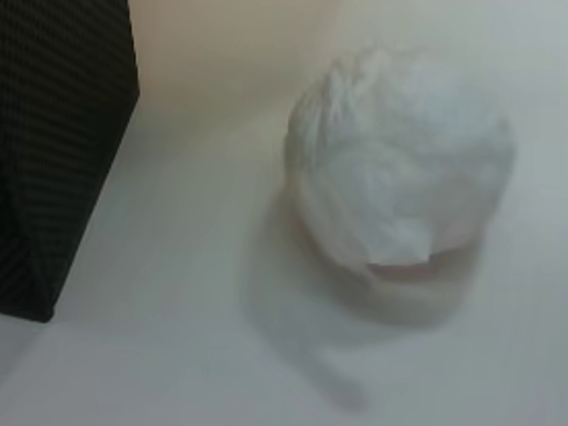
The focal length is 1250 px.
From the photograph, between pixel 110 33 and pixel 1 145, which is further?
pixel 110 33

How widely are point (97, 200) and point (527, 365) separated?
0.359ft

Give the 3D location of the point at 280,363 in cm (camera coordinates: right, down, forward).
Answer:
(-0.1, 3.4, 28.8)

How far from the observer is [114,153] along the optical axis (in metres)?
0.315

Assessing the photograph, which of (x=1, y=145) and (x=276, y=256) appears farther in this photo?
(x=276, y=256)

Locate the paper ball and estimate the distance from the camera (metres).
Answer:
(402, 159), 0.274 metres

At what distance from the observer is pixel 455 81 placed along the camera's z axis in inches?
11.15

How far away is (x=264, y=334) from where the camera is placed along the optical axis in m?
0.292

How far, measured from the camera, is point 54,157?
0.266 meters

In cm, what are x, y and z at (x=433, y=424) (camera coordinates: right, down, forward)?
(3.2, 4.6, 28.1)

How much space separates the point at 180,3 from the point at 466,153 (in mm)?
107

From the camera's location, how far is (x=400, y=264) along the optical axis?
0.273m

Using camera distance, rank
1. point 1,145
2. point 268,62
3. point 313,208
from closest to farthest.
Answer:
point 1,145 < point 313,208 < point 268,62

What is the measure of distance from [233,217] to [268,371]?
42 mm

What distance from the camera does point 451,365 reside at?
288mm

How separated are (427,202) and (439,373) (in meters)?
0.040

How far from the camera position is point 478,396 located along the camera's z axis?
0.284 meters

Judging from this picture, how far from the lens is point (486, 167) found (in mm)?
280
